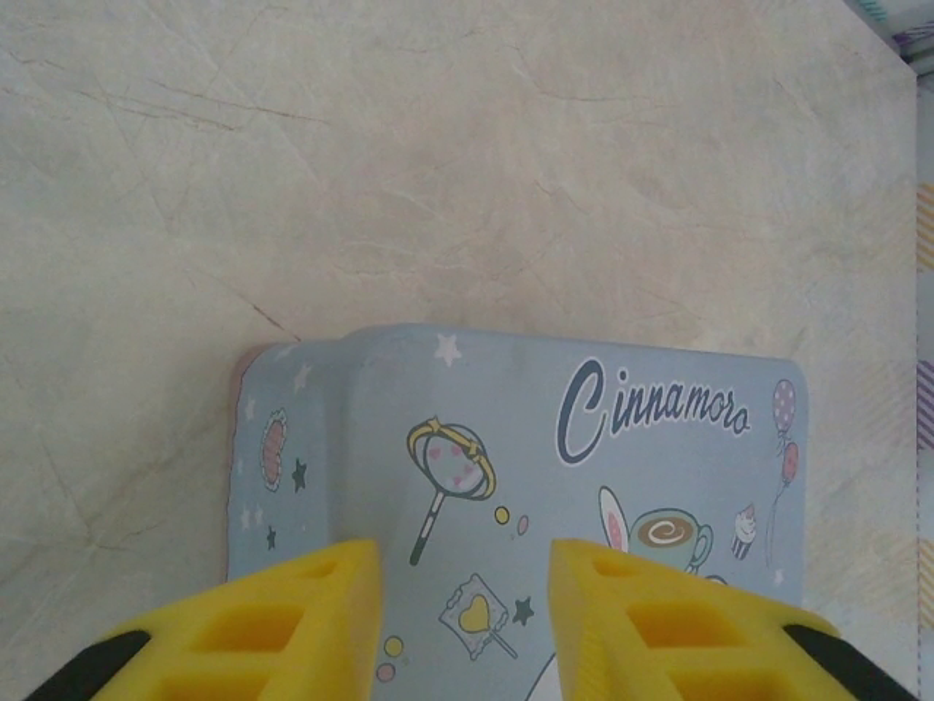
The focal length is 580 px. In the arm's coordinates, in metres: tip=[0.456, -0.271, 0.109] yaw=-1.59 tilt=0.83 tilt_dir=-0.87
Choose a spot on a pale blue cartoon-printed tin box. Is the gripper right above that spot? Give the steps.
Pale blue cartoon-printed tin box: at (458, 446)
Going straight down, the gripper lands at: (431, 557)
Gap right in the picture ≈ 0.006 m
Gap up in the picture ≈ 0.019 m
Picture right, in the arm's axes = (cos(yaw), sin(yaw)) = (cos(-1.59), sin(-1.59)) = (-0.019, -1.000)
Picture up, in the arm's axes = (-sin(yaw), cos(yaw)) = (1.000, -0.019)
Move = gap right · picture right + gap up · picture up = 0.006 · (-0.019, -1.000) + 0.019 · (1.000, -0.019) = (0.019, -0.006) m
Goal = tip + move = (0.456, -0.271) + (0.019, -0.006) = (0.475, -0.277) m
Length of the move = √(0.019² + (-0.006)²) = 0.01992 m
Lined up (within 0.02 m)? 0.01992 < 0.02, so yes
